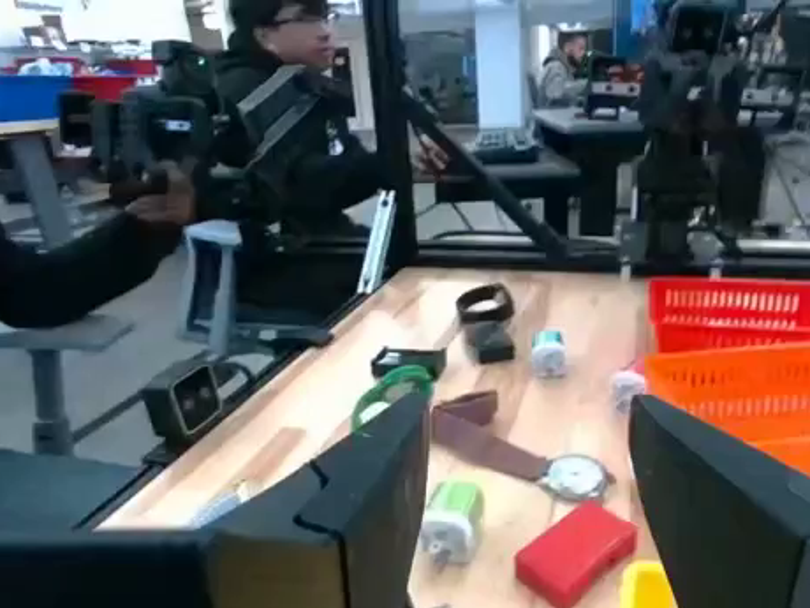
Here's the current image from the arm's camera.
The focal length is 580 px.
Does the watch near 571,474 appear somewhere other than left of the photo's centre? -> Yes.
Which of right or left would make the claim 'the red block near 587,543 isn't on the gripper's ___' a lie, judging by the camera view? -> Right.
